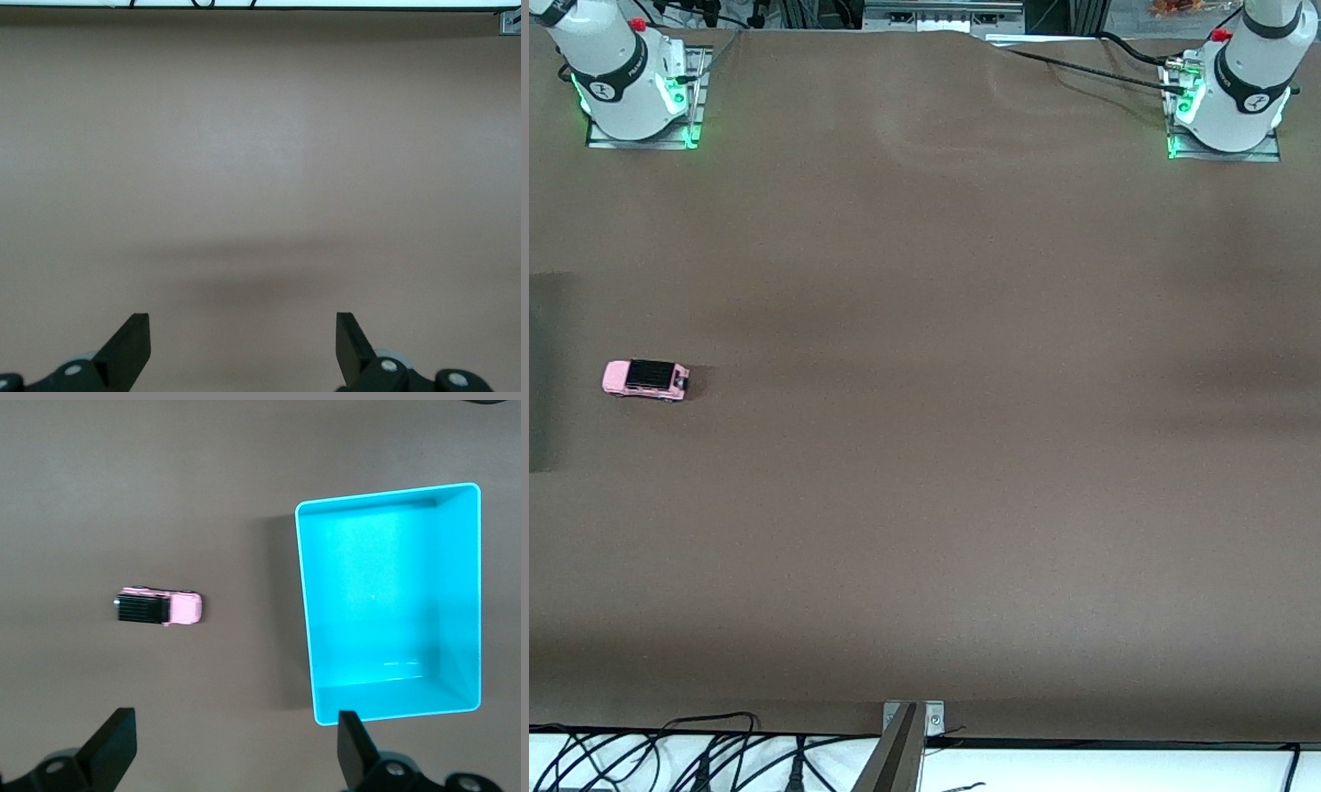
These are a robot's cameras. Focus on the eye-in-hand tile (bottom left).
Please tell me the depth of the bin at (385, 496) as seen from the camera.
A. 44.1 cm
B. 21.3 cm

A

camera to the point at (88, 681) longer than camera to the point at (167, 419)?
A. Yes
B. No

A

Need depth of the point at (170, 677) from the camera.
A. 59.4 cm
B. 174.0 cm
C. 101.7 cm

A

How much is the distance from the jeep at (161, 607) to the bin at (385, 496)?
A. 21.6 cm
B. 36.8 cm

B

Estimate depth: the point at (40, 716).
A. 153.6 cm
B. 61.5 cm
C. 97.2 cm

B

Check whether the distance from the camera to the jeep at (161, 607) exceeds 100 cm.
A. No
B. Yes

A

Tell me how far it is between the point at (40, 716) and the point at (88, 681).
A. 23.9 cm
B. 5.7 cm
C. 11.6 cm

C

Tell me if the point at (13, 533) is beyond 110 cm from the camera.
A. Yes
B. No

B

